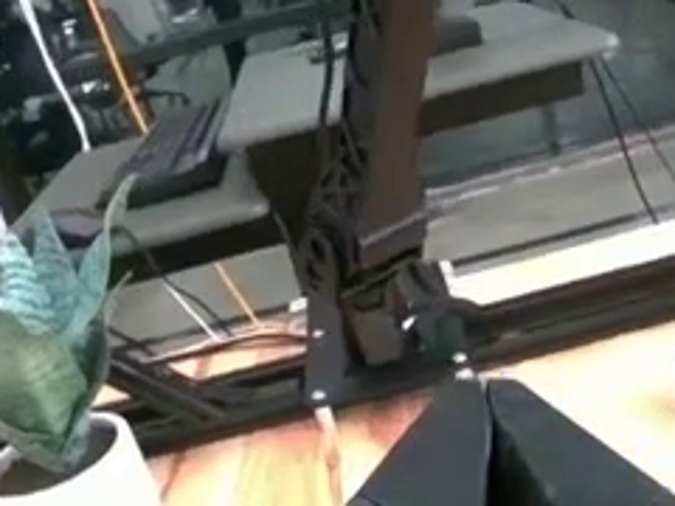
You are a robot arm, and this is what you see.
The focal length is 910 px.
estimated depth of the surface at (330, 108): 0.621 metres.
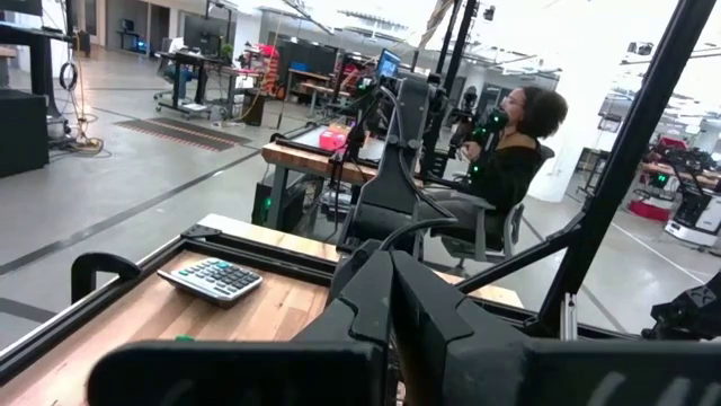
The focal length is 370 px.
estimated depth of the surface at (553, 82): 4.752 metres.
